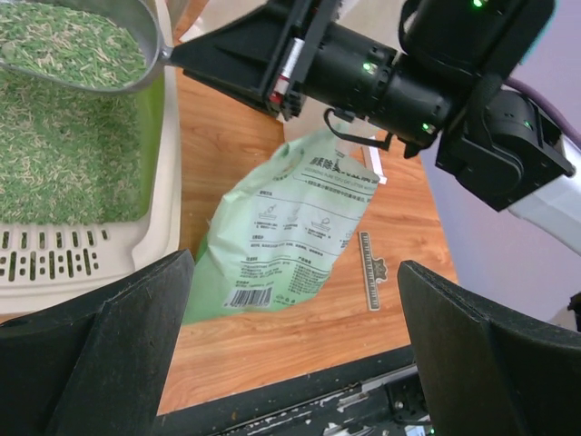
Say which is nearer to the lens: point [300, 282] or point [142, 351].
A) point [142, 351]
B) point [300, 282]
A
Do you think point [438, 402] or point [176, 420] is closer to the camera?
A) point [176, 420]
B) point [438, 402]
B
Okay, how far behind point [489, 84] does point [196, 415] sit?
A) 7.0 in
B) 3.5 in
A
